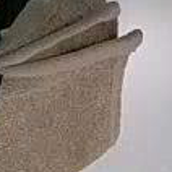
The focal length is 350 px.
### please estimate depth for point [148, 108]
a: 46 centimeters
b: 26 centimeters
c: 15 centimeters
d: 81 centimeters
a

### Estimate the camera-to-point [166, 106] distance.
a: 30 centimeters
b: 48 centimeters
b

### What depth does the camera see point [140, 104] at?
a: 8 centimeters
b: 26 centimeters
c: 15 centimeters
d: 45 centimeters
d

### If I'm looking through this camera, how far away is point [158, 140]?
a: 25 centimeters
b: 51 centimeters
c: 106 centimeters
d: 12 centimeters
b

